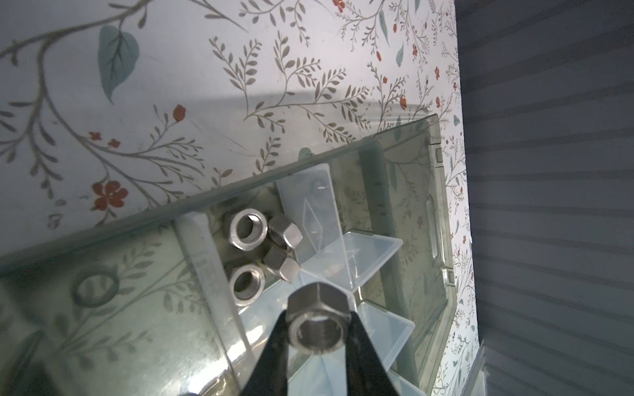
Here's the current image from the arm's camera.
From the image, the width of the silver hex nut @ (319, 302) is estimated at 25 mm.
The z-distance from the camera to the silver hex nut @ (319, 302) is 83 mm.
